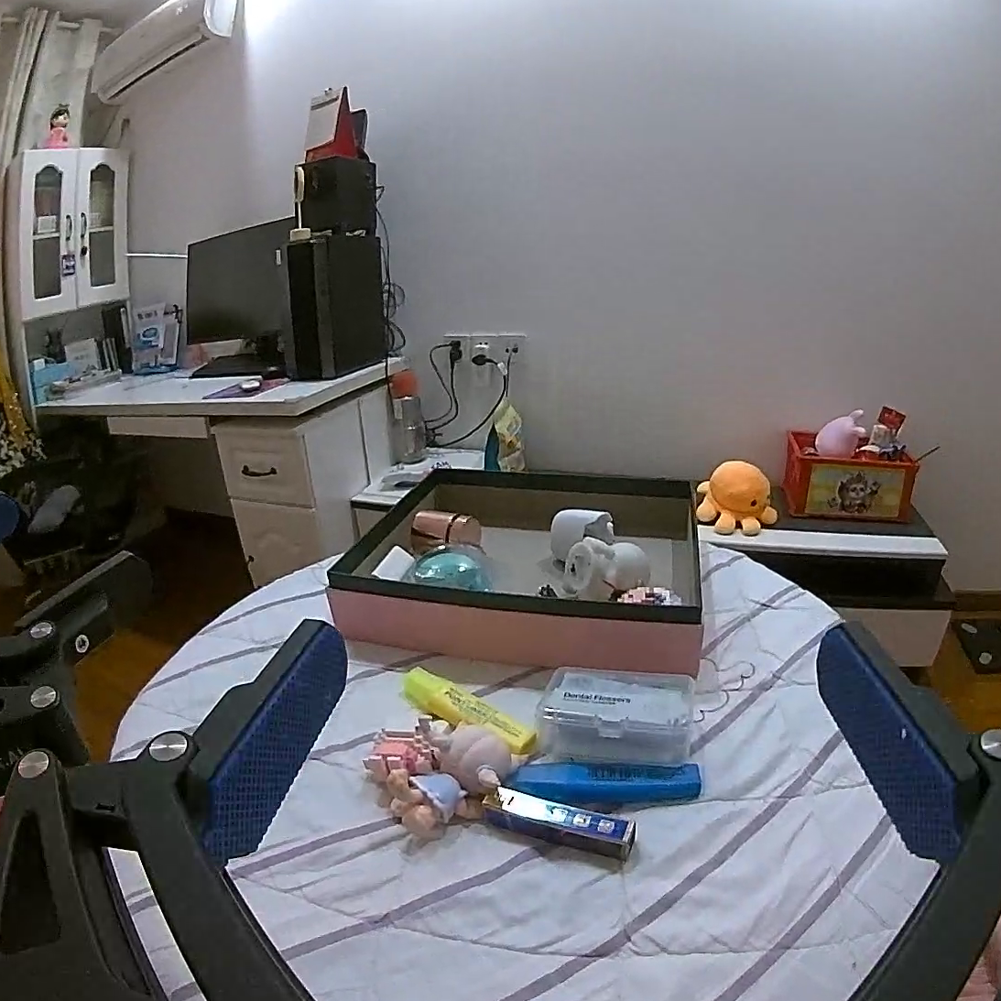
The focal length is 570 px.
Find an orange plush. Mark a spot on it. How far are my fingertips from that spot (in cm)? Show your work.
Where the fingertips would meet: at (581, 622), depth ≈ 12.9 cm
Orange plush: at (734, 497), depth ≈ 124.8 cm
Ahead = object depth - fingertip depth = 124.8 - 12.9 = 111.9 cm
Right of the fingertips ≈ 35.5 cm
Down from the fingertips ≈ 3.4 cm
Straight-line distance = sqrt(ahead^2 + right^2 + down^2) = sqrt(111.9^2 + 35.5^2 + 3.4^2) = 117.4 cm
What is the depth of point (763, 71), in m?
1.159
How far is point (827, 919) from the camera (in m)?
0.180
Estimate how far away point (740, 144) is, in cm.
124.6
